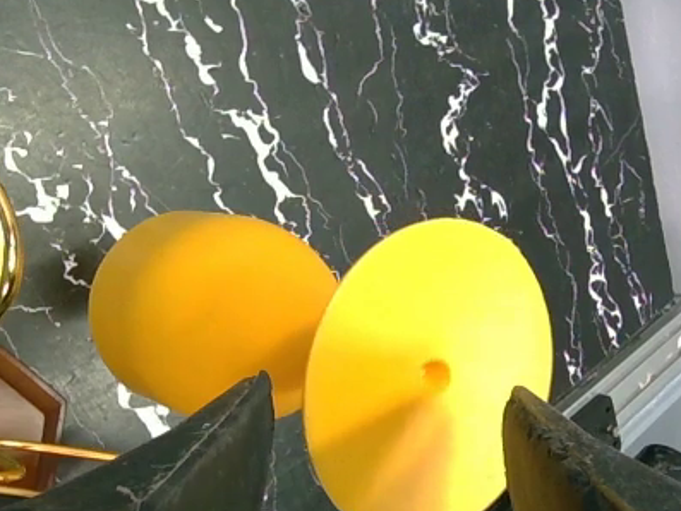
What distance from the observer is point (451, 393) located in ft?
0.522

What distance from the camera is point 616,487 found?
0.081m

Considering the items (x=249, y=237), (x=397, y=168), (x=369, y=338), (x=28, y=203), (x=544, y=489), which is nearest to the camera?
(x=544, y=489)

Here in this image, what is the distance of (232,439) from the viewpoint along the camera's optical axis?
0.113 m

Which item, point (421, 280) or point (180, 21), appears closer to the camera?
point (421, 280)

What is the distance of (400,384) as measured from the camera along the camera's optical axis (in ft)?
0.491

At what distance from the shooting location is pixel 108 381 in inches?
14.87

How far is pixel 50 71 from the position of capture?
14.13 inches

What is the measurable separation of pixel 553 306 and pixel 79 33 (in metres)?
0.419

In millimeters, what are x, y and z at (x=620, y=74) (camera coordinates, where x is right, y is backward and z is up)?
(260, -618, 168)

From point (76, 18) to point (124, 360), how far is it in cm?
20.8

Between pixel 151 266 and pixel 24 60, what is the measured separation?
0.181 metres

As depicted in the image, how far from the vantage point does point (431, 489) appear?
0.504 ft

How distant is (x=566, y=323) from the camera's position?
594 mm

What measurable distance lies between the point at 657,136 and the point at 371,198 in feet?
1.145

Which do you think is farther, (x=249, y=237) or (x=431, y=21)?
(x=431, y=21)

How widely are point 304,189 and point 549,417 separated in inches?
13.42

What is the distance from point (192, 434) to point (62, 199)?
28.8 cm

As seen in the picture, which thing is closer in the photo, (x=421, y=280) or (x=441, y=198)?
(x=421, y=280)

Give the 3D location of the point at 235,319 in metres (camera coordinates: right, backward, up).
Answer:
(-0.032, -0.209, -0.020)

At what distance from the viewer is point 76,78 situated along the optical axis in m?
0.365

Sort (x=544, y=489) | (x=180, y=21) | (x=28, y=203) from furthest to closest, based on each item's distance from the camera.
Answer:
(x=180, y=21)
(x=28, y=203)
(x=544, y=489)

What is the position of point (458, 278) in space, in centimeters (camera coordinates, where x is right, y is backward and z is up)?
(2.7, -15.4, -0.5)
